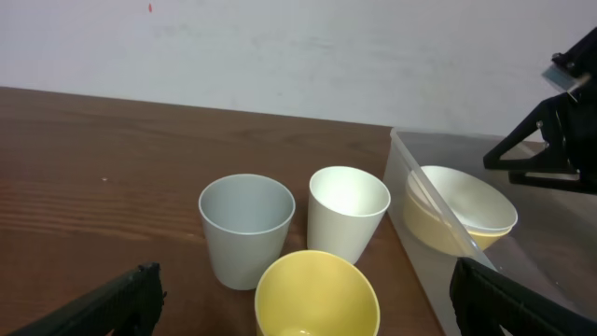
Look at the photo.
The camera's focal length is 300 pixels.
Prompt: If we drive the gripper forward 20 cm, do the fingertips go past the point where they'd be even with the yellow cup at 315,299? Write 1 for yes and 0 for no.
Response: 1

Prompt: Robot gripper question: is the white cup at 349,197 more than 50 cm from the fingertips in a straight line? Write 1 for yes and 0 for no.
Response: 0

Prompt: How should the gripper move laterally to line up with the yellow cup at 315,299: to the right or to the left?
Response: right

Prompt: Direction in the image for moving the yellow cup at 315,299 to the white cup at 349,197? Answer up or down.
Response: up

